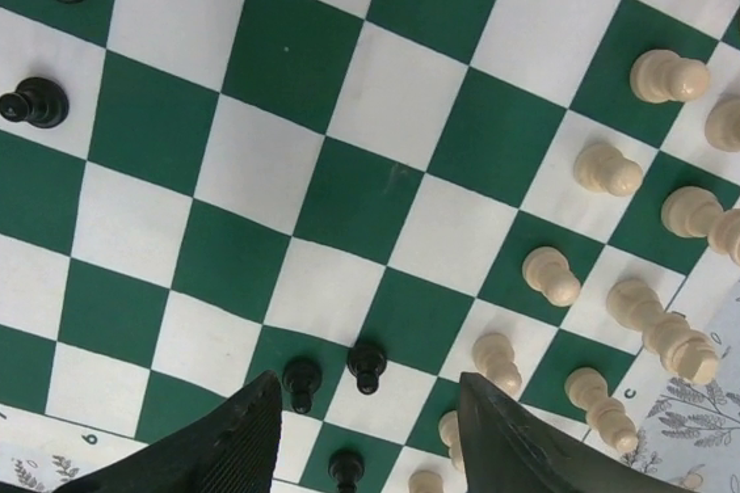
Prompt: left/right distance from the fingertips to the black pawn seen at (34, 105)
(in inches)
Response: left: 4.1 inches

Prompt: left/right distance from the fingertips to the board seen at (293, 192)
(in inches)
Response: left: 1.1 inches

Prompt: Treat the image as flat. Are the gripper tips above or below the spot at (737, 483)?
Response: above

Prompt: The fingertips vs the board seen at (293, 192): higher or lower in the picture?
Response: lower

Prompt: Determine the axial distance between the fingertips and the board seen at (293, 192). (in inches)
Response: 3.1 inches

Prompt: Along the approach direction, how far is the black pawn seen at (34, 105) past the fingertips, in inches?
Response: 3.1 inches

